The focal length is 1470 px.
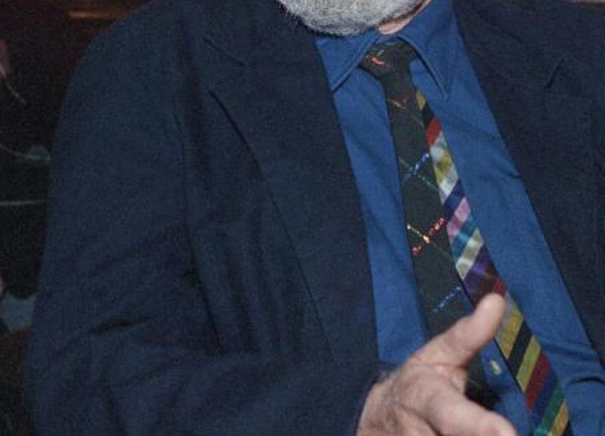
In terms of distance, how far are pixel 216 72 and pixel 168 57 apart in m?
0.06

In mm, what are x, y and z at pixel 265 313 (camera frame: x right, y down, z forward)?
(-40, 102, 1590)

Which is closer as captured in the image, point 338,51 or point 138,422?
point 138,422

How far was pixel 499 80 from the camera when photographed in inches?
70.2

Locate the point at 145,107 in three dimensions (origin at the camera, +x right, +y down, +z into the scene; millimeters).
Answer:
(-173, -123, 1627)

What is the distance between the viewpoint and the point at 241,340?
5.29 ft

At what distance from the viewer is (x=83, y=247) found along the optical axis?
154 cm

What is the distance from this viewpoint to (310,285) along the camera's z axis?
155 centimetres

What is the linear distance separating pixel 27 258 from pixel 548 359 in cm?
154

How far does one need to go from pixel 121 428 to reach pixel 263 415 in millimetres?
172

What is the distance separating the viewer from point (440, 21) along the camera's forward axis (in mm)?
1822

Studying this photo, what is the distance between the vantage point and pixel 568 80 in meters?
1.80

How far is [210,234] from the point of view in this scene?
1596mm

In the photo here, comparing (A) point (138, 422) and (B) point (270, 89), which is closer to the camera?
(A) point (138, 422)

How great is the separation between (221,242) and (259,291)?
2.7 inches

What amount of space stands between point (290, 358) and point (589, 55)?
0.57 m

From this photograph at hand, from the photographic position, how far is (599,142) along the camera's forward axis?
5.77 ft

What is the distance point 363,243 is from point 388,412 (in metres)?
0.43

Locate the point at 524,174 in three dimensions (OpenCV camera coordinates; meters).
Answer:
(0.26, -0.05, 1.71)

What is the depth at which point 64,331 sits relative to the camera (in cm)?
152
